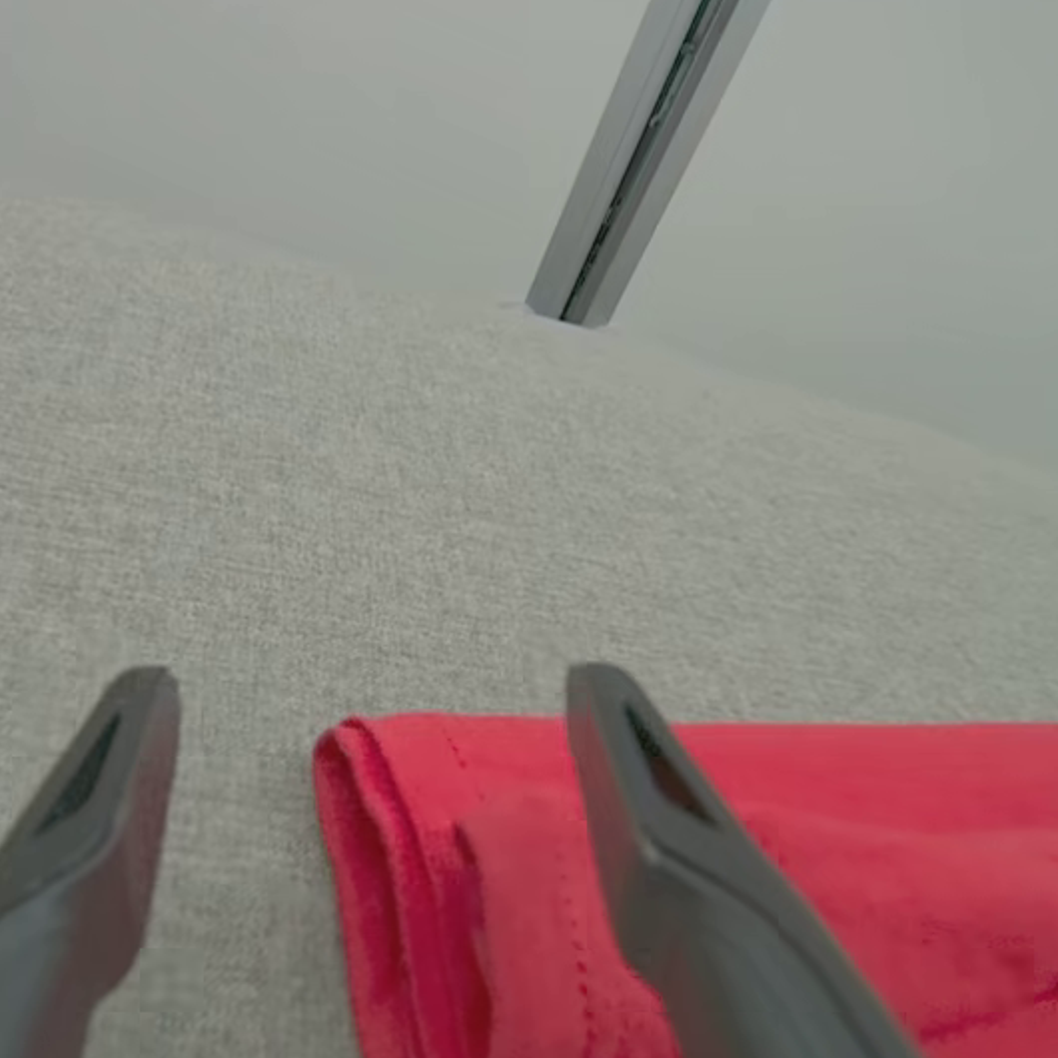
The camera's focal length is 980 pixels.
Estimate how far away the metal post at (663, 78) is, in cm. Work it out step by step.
Physical size ≈ 6.9 cm
Edge pixels: (624, 60), (720, 105)
Size in pixels = √((720 - 624)² + (105 - 60)²) = 106 px
Distance = focal length · physical size / size in pixels = 980 · 6.9 / 106 = 63.8 cm
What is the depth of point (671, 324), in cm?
71.9
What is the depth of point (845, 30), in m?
0.590
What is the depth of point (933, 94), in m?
0.616
